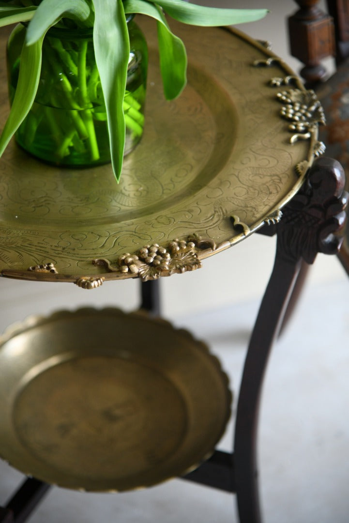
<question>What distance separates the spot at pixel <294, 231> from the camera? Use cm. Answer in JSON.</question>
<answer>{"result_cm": 102.4}</answer>
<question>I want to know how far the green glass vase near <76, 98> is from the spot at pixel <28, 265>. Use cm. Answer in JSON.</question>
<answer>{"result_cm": 18.8}</answer>
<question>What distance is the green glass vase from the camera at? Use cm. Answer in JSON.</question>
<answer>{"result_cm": 98.7}</answer>
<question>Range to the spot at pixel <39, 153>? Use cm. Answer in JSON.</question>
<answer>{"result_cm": 104.4}</answer>
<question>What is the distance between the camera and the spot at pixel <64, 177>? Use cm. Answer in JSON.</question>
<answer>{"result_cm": 103.8}</answer>
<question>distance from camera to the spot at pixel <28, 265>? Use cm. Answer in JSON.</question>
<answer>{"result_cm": 92.9}</answer>
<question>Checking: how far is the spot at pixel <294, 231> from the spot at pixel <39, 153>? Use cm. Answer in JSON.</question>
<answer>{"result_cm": 29.3}</answer>
